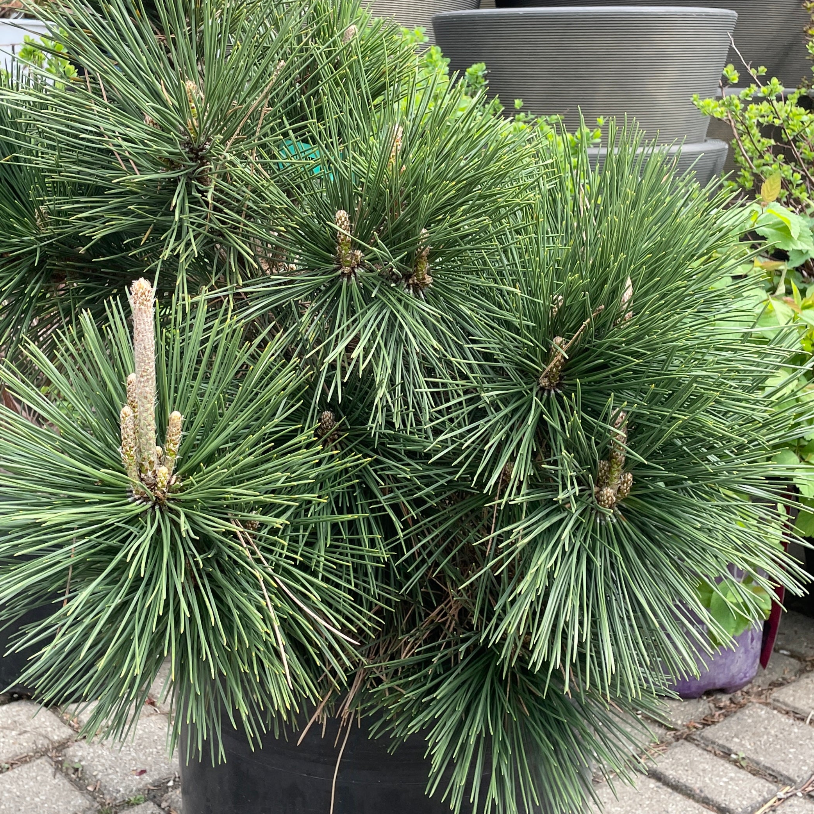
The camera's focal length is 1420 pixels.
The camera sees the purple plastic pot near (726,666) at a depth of 187 centimetres.
